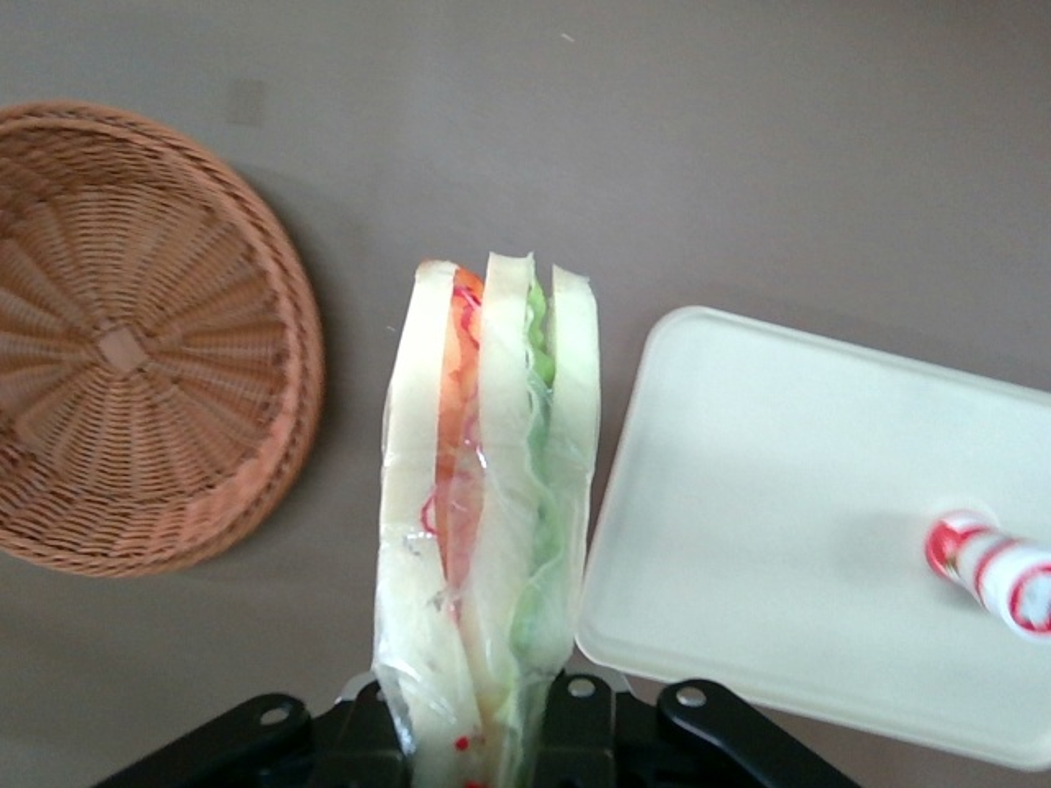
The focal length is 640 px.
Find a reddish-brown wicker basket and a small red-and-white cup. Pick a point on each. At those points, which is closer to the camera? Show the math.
Reddish-brown wicker basket: at (142, 337), depth ≈ 43.0 cm
Small red-and-white cup: at (991, 570), depth ≈ 38.0 cm
Compare the depths: 38.0 < 43.0
Answer: small red-and-white cup
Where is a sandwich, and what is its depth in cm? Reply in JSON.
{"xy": [488, 526], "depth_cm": 12.4}
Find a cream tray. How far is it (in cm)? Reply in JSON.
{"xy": [805, 542], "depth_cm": 44.8}
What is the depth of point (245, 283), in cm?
42.1
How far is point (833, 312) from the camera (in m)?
0.426
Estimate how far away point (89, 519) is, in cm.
43.5
